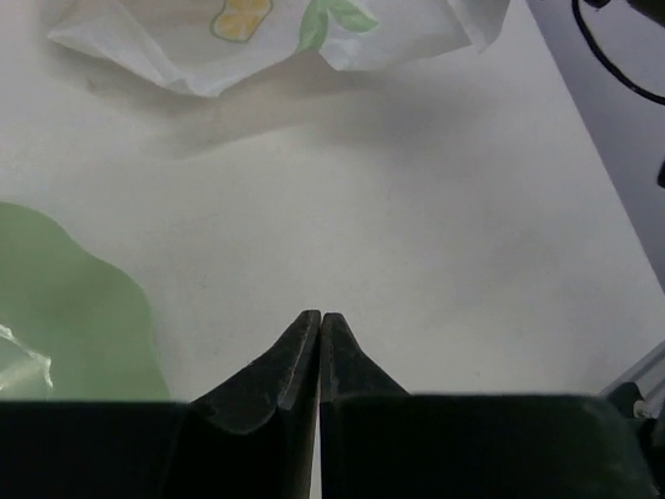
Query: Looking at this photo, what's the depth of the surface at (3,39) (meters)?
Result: It's roughly 0.378 m from the lens.
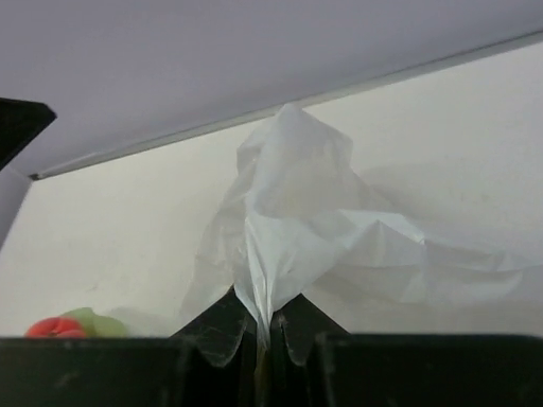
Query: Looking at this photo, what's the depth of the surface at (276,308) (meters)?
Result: It's roughly 0.098 m from the lens.
